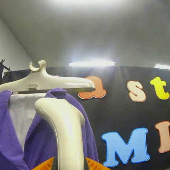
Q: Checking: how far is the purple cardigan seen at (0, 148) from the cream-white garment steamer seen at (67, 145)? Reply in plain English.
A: It comes to 23.0 cm.
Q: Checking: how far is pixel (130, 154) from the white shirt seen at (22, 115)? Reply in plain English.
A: It comes to 77.9 cm.
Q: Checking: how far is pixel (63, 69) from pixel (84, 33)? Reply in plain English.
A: It comes to 150.8 cm.
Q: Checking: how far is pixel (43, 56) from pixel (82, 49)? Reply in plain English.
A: It comes to 99.6 cm.
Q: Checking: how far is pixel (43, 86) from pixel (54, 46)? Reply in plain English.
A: It comes to 248.3 cm.
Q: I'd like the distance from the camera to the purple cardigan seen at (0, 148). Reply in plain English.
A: Approximately 19.8 cm.
